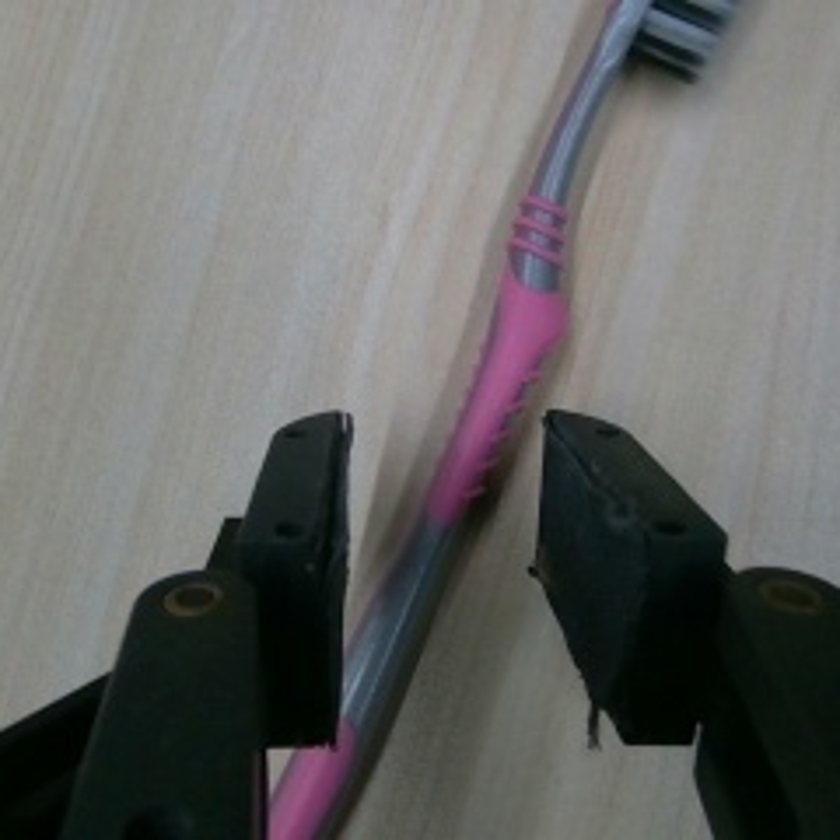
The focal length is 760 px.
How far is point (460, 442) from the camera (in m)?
0.12
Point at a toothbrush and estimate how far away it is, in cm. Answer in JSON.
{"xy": [376, 670], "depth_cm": 12.1}
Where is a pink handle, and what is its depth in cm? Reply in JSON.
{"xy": [530, 316], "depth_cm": 11.8}
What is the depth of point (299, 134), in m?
0.13
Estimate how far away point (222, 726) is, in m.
0.05
